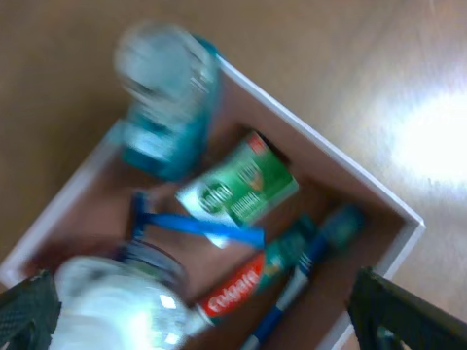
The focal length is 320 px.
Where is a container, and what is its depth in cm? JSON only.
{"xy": [392, 231], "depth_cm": 21.9}
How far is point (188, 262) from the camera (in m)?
0.28
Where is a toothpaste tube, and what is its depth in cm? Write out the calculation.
Position in the image: (277, 258)
Edges: (187, 332), (315, 227)
Apparent size = √((315 − 187)² + (332 − 227)²) = 166 px
True size ≈ 14.2 cm
Depth = focal length × true size ÷ apparent size = 320 × 14.2 ÷ 166 = 27.4 cm
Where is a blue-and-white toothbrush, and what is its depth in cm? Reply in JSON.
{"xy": [342, 225], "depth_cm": 27.0}
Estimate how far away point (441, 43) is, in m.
0.30
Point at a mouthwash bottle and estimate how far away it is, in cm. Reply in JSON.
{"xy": [167, 59], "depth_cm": 11.4}
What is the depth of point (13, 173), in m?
0.29
